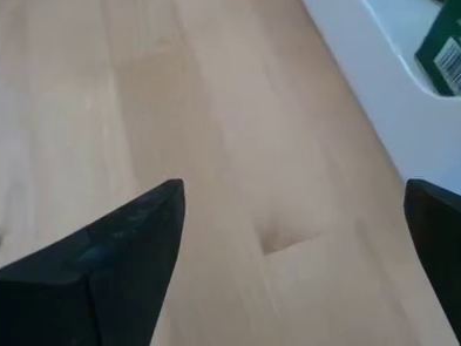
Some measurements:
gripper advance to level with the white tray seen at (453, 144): 3 centimeters
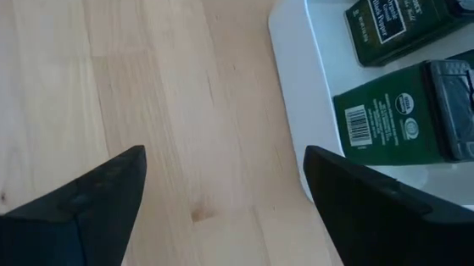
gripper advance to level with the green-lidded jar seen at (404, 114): 5 centimeters
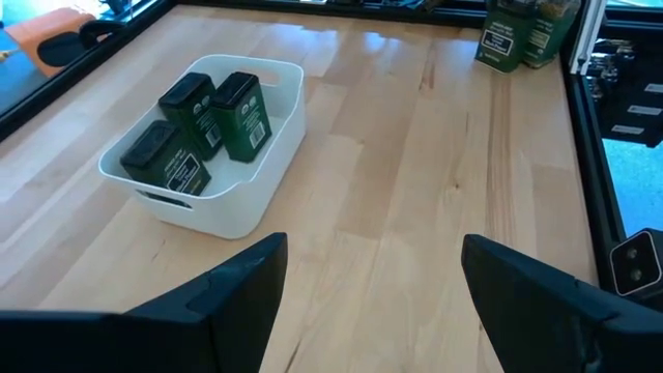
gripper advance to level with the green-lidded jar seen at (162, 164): 19 centimeters
